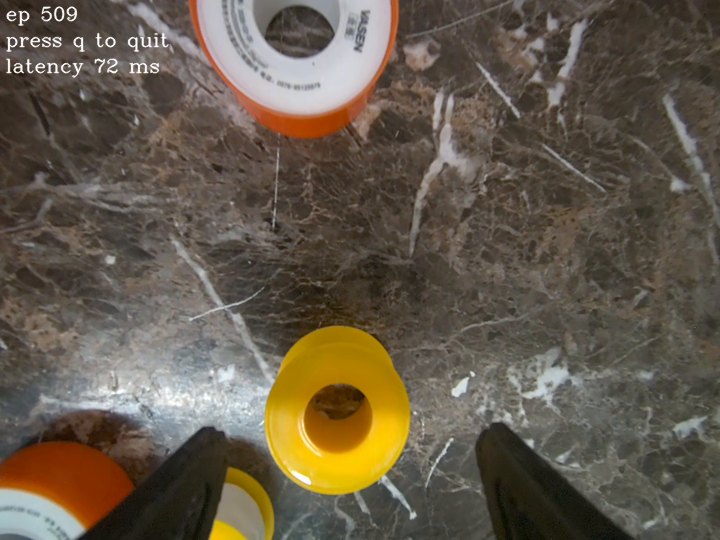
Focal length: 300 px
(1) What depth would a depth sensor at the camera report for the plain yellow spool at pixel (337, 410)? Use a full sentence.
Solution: The plain yellow spool at pixel (337, 410) sits 5.8 inches from the camera.
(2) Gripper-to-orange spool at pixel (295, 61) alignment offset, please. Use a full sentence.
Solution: The in-plane displacement between the gripper axis and the orange spool at pixel (295, 61) amounts to 0.8 inches to the left and 4.0 inches up.
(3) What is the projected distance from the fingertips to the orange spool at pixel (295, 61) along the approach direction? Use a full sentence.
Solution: Only counting the approach direction, the orange spool at pixel (295, 61) is forward of the fingertip plane by 2.6 inches.
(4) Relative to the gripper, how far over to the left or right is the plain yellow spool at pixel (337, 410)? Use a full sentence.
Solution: The left/right displacement of the plain yellow spool at pixel (337, 410) relative to the tool tip is 0.3 inches to the left.
